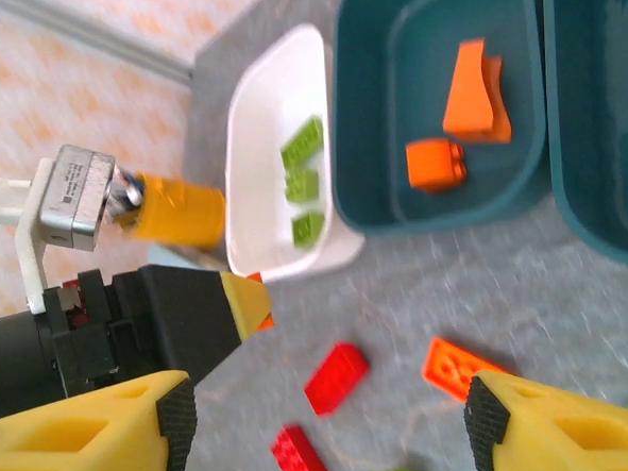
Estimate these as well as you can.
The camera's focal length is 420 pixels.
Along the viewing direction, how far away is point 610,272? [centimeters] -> It's about 23.8 cm away.
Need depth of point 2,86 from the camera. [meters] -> 0.643 m from the camera.
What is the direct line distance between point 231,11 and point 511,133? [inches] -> I get 21.3 in.
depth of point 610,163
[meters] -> Approximately 0.241 m.
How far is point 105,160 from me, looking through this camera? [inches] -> About 8.2 in.
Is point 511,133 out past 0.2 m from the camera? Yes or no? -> yes
